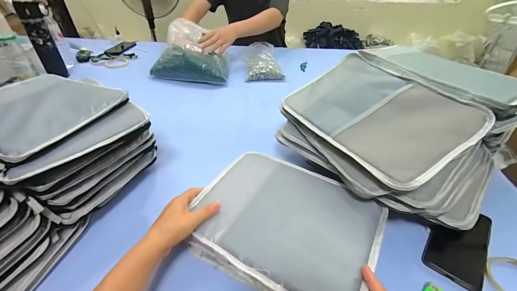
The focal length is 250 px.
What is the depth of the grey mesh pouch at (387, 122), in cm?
46.9
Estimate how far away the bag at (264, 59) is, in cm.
103.2
